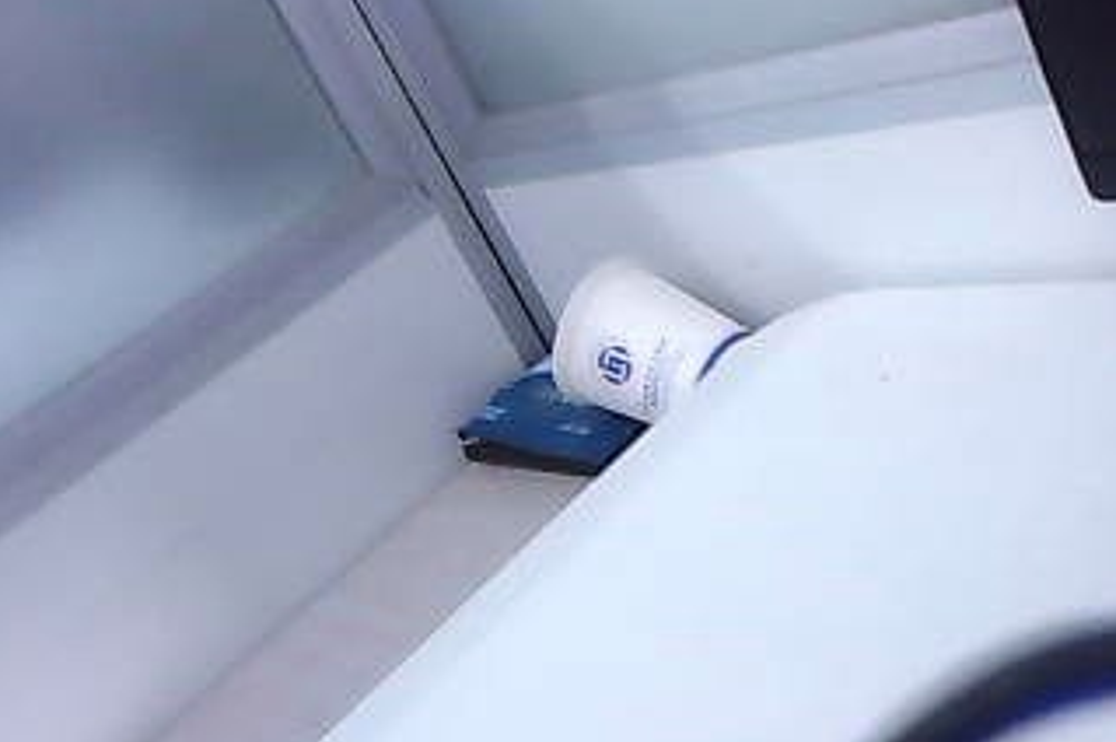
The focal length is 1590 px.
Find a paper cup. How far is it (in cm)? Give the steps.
Position in the image: (634, 348)
Opposite edges: (606, 406), (673, 288)
Apparent span = √((673 − 606)² + (406 − 288)²) = 136 px
Actual span ≈ 6.3 cm
Depth = focal length × actual span ÷ apparent span = 1590 × 6.3 ÷ 136 = 73.7 cm
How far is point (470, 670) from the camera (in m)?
0.569
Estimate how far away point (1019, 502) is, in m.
0.497
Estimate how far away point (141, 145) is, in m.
0.753
